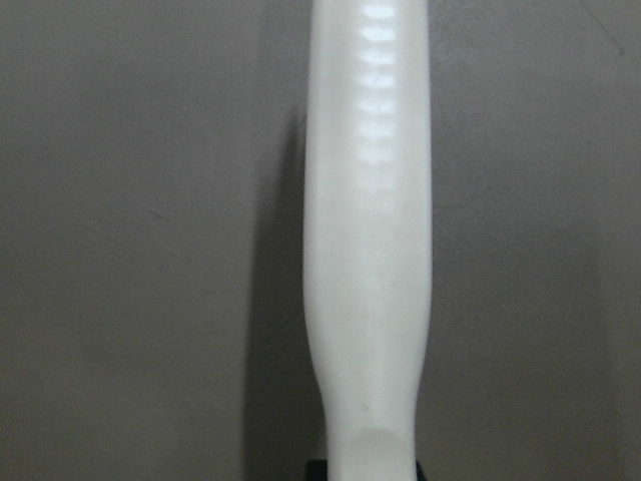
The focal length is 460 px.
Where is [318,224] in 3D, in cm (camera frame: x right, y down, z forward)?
(-0.1, -0.4, 12.3)

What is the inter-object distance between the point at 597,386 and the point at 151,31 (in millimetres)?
296

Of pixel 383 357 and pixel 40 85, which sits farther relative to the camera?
pixel 40 85

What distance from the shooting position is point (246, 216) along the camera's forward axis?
0.24 meters

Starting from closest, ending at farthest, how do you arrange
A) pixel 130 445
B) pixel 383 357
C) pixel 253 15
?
1. pixel 383 357
2. pixel 130 445
3. pixel 253 15

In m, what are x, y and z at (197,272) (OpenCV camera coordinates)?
(-0.062, 0.017, 0.233)

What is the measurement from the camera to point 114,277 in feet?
0.76

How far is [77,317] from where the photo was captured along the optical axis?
229 millimetres

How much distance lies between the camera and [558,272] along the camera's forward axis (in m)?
0.24

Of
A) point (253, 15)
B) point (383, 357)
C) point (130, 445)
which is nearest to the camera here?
point (383, 357)

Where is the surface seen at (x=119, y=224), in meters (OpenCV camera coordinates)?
(-0.102, -0.007, 0.235)

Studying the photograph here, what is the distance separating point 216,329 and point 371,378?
0.432 feet

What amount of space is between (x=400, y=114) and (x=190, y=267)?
14.5cm

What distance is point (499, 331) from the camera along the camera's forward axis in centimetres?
23.5

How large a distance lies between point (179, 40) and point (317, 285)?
188mm

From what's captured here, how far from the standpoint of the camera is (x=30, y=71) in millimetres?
242

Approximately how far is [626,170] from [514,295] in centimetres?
9.2

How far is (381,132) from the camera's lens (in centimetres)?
12.6

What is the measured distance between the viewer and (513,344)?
9.22 inches

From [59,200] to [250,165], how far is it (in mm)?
98

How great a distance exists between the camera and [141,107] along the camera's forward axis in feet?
0.79

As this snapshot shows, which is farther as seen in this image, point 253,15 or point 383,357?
point 253,15

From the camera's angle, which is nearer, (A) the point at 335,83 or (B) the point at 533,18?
(A) the point at 335,83
